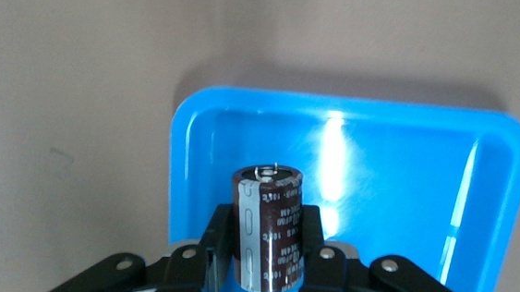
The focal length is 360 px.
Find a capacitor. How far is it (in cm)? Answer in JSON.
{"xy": [266, 191], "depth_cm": 13.5}
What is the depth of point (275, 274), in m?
0.140
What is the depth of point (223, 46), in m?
0.267
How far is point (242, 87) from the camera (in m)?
0.275
